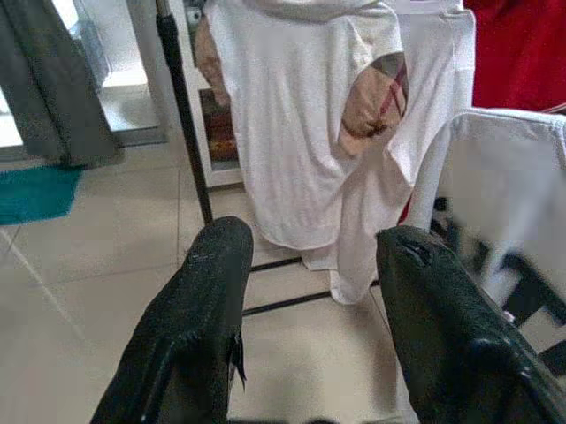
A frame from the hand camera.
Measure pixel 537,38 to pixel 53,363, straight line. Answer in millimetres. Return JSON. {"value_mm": 1199}
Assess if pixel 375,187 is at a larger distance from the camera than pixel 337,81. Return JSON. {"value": true}
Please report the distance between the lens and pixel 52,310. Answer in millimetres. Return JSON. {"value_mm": 962}
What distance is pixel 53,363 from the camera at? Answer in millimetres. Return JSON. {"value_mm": 862}
